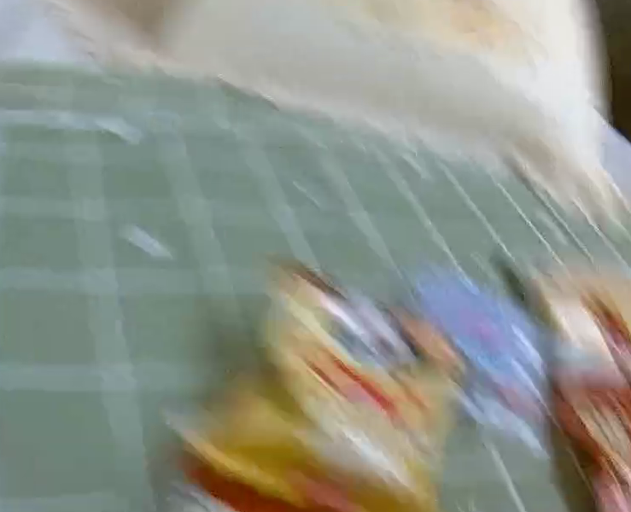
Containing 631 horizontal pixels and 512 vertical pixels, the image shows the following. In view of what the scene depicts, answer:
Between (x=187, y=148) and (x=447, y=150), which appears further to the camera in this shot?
(x=447, y=150)

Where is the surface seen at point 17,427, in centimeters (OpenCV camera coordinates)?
(-9.3, 5.2, 17.9)

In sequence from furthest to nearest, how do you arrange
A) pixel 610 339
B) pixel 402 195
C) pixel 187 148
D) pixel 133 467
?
pixel 402 195 → pixel 187 148 → pixel 610 339 → pixel 133 467

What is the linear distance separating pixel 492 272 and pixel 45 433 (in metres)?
0.257

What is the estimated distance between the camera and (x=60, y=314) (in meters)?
0.222

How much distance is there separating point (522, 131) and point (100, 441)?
1.303ft

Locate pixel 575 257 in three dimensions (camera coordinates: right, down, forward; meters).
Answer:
(0.179, -0.005, 0.417)

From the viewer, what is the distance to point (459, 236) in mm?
372

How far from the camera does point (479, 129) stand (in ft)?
1.530

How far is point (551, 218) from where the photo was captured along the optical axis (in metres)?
0.451

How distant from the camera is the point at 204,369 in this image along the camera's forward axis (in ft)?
0.741

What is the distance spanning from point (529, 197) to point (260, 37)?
0.224m

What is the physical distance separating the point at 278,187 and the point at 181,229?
0.240 feet

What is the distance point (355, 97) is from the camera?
44.1 centimetres

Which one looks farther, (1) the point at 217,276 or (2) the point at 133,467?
(1) the point at 217,276

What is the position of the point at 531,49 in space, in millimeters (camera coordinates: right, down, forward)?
(172, -168, 470)

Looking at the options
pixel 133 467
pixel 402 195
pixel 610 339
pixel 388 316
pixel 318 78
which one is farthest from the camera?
pixel 318 78

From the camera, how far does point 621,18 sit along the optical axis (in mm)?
1545

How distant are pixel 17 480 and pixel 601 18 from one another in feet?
6.141

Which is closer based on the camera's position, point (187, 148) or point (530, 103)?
point (187, 148)

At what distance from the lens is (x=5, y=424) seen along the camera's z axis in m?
0.178

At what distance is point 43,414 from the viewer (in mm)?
187

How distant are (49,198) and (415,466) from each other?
19.6 cm
